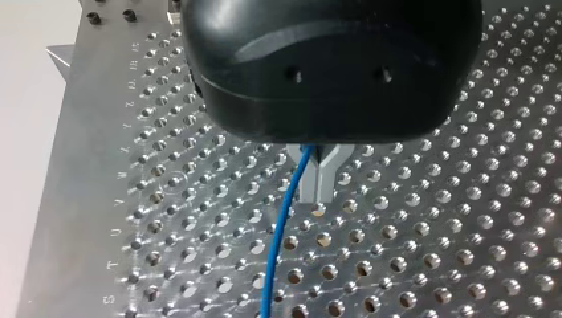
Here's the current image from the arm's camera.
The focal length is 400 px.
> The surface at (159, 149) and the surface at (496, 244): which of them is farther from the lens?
surface at (159, 149)
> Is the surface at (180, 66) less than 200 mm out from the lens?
Nope
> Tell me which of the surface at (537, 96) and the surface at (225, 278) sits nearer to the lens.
surface at (225, 278)
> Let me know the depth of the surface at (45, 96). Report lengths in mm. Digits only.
313
